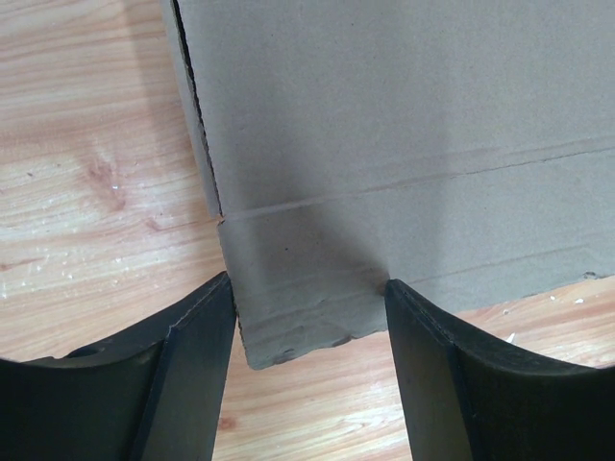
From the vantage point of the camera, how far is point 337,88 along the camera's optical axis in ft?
0.464

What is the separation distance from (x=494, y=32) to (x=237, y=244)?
131 millimetres

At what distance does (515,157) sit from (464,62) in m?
0.046

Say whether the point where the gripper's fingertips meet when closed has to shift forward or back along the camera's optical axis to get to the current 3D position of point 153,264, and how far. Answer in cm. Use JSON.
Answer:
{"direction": "forward", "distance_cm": 5.7}

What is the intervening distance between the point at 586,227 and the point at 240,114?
162mm

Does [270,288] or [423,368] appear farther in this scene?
[270,288]

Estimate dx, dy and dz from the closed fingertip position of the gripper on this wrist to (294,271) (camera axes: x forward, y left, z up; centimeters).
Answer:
(0.1, 0.7, 0.4)

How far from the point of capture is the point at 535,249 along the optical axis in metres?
0.170

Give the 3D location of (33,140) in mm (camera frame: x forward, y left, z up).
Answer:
(177, 134, 45)

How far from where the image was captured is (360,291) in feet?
0.521

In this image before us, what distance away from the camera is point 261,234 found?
14.7cm

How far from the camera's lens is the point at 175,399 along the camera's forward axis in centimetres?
8.2

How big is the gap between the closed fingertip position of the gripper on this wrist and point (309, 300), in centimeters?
1.0

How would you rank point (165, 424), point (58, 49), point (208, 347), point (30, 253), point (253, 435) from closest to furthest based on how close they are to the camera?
1. point (165, 424)
2. point (208, 347)
3. point (58, 49)
4. point (30, 253)
5. point (253, 435)

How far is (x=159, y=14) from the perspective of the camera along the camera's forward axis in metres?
0.173

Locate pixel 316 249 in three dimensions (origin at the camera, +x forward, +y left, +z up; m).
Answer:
(0.151, -0.001, -0.006)

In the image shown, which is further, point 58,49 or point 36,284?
point 36,284

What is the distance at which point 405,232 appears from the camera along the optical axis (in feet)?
0.518

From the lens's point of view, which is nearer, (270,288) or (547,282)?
(270,288)

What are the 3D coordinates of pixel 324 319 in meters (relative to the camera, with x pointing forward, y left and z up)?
(0.159, -0.005, -0.036)

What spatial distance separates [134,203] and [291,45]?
0.383 ft

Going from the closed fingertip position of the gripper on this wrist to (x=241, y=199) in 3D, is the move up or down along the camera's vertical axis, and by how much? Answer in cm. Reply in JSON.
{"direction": "up", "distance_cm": 3.2}

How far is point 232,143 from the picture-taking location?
139 mm

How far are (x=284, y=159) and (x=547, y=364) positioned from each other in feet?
0.348

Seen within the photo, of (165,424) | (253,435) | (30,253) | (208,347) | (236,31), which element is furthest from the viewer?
(253,435)

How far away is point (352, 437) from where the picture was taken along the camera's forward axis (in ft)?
0.906

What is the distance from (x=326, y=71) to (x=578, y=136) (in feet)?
0.381
